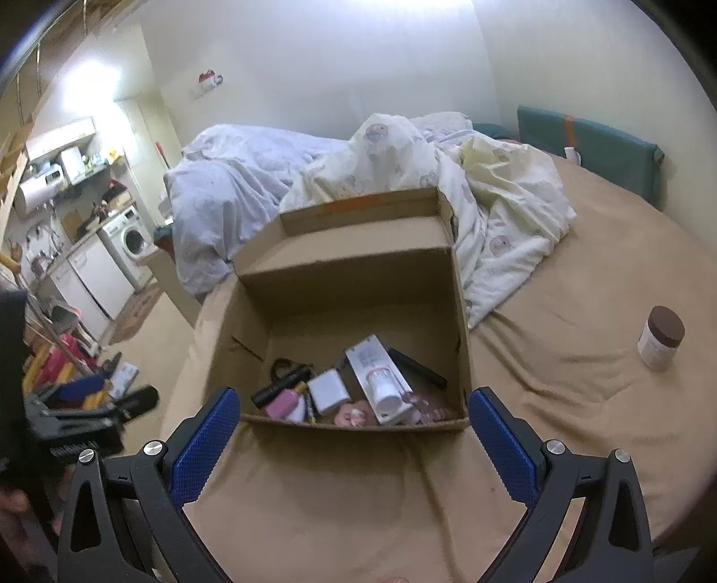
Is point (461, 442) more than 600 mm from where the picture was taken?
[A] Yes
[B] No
[B] No
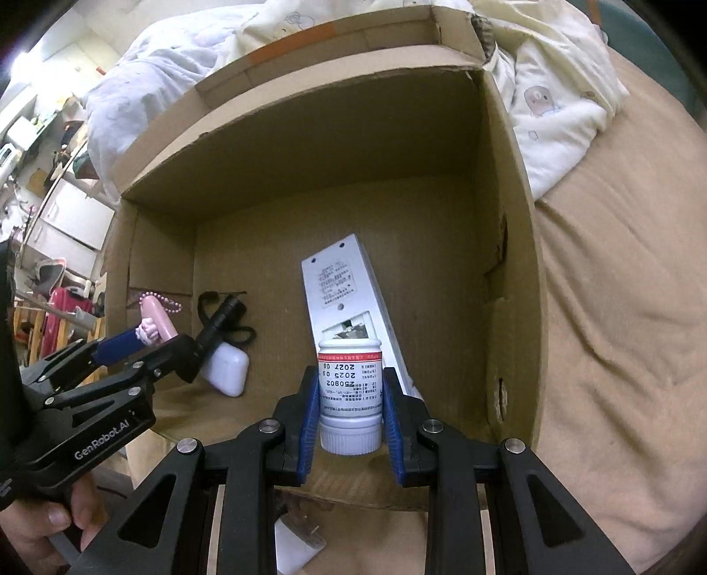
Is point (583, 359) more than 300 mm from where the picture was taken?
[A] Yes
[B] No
[B] No
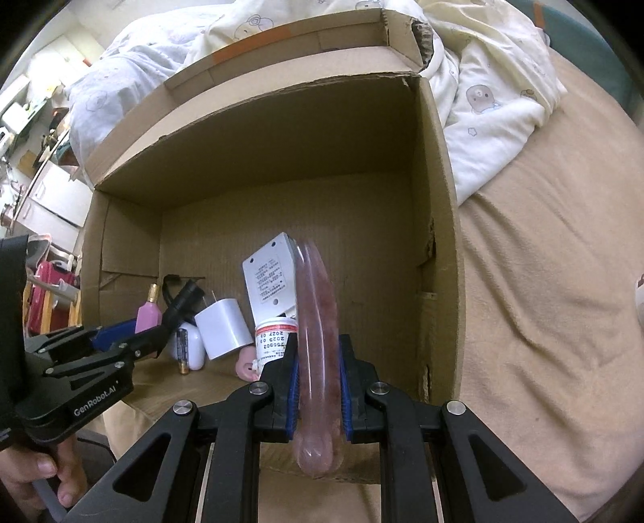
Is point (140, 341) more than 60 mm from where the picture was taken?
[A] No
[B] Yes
[B] Yes
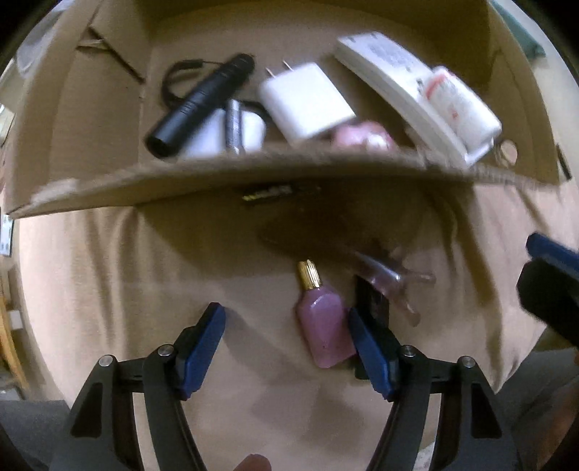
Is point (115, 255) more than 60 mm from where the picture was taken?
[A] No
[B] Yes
[B] Yes
